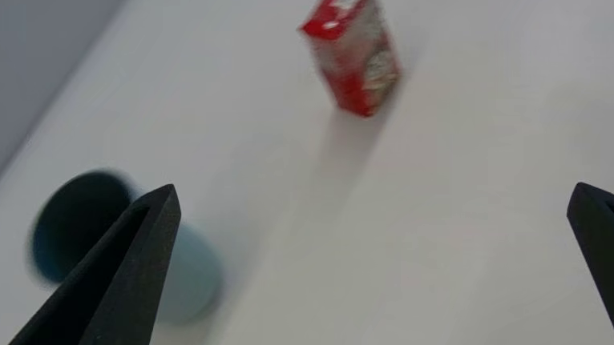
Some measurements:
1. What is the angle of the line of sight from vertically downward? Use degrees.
37
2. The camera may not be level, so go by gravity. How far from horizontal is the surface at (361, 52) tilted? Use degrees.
90
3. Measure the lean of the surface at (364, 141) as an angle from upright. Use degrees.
90
